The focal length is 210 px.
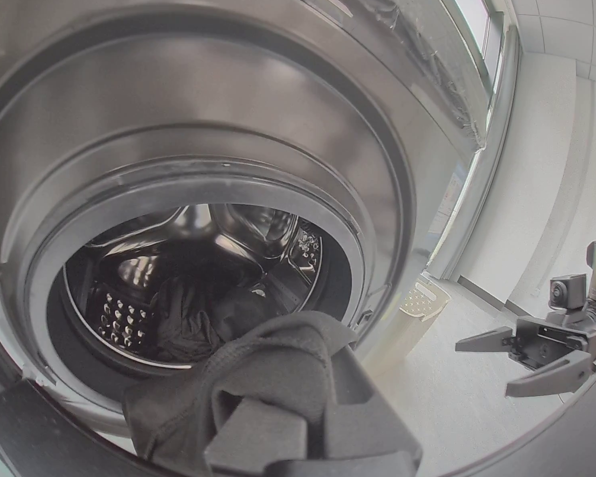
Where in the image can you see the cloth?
(262, 382)

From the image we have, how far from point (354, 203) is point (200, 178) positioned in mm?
111

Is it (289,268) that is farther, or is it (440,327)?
(440,327)

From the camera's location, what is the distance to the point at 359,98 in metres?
0.105

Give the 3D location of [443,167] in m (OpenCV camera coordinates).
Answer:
(0.159, -0.074, 0.187)

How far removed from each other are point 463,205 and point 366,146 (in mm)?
2066

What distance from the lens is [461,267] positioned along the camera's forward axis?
186.9 cm

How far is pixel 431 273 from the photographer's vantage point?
6.025 ft

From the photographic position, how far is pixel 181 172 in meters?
0.088

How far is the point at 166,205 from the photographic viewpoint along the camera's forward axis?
0.091 m

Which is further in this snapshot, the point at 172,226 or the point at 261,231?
the point at 261,231

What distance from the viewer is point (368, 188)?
6.03 inches

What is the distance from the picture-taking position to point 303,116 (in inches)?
3.99

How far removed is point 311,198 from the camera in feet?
0.431

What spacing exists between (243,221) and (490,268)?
2.402 meters

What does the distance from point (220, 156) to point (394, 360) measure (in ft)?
2.868

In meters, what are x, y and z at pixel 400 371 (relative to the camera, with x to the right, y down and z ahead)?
(0.415, 0.563, 0.735)

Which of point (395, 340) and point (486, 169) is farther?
point (486, 169)
